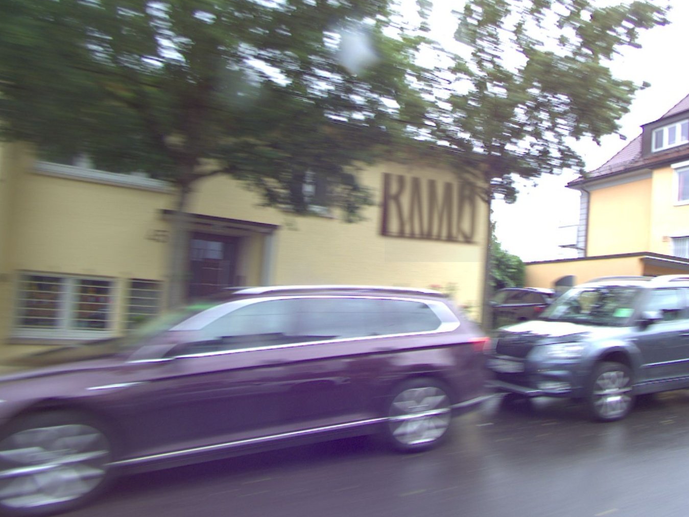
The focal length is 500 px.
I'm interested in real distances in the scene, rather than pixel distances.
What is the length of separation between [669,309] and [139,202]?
9562mm

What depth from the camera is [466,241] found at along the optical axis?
1339 centimetres

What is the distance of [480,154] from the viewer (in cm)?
952

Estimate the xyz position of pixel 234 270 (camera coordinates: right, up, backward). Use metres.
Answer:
(-2.34, -0.26, -11.14)

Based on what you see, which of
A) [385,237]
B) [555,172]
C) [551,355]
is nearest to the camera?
[551,355]

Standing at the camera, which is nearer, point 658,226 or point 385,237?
point 385,237

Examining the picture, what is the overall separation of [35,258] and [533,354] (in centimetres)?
902

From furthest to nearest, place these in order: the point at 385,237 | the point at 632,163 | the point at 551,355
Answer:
the point at 632,163 → the point at 385,237 → the point at 551,355

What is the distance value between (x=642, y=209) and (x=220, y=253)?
20.6 metres

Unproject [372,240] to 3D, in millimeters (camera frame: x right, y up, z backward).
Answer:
(711, 428, -12397)

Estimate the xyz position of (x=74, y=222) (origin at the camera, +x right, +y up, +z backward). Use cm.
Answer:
(-508, 64, -1014)

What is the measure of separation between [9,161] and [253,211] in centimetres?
438

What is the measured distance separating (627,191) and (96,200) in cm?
2312

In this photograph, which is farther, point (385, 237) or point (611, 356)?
point (385, 237)

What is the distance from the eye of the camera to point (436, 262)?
13.0 m

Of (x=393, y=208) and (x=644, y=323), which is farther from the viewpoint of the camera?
(x=393, y=208)

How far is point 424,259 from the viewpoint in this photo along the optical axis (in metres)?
12.9

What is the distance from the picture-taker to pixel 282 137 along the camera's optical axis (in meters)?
7.01

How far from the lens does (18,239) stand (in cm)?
984

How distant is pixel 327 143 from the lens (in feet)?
25.8

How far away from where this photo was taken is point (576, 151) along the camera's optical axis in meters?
9.31

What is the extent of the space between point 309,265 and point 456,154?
4.67m

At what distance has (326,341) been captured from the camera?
407 cm
